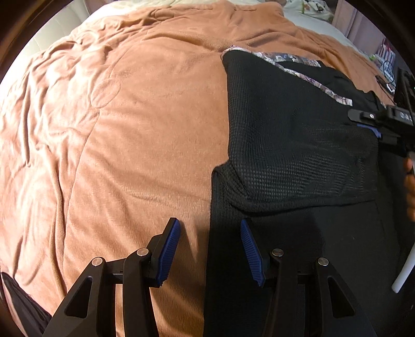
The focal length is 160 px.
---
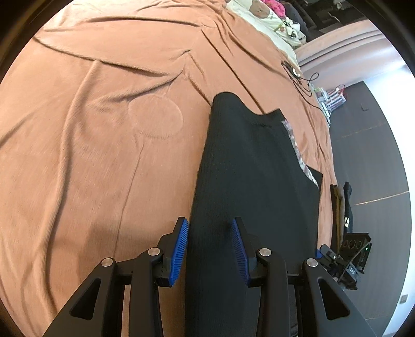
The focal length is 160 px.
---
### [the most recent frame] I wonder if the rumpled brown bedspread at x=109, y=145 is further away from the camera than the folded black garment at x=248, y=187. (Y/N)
N.

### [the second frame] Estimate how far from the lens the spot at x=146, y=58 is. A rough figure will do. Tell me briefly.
Depth: 14 cm.

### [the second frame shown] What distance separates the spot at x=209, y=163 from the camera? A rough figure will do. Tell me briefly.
14 cm.

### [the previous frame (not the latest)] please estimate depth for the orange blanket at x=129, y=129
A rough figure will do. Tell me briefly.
Its depth is about 16 cm.

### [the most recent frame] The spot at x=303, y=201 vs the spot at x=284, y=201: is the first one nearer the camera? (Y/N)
N.

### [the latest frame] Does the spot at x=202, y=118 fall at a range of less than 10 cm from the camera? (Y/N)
N.

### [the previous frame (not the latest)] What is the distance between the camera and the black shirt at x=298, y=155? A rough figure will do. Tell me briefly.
The black shirt at x=298, y=155 sits about 12 cm away.

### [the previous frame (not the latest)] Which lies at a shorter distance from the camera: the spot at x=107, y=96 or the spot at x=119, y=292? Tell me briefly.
The spot at x=119, y=292, I think.

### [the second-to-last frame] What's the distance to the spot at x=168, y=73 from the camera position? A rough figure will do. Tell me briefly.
It's roughly 18 cm from the lens.

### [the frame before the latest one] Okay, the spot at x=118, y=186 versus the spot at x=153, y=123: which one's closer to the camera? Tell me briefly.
The spot at x=118, y=186, by the look of it.

